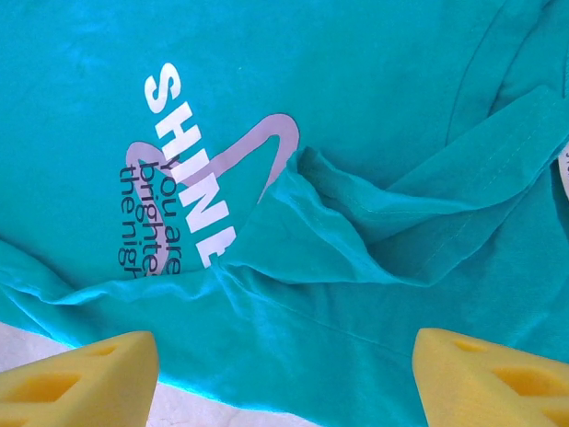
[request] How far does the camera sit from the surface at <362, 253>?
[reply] About 15.7 cm from the camera.
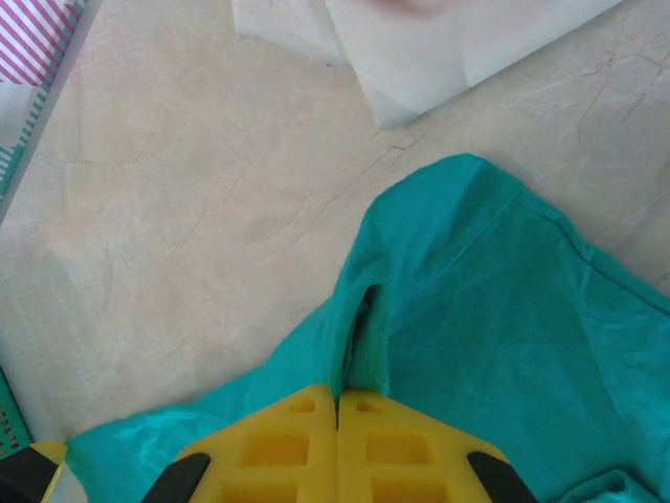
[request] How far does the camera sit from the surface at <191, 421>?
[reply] About 30.5 cm from the camera.
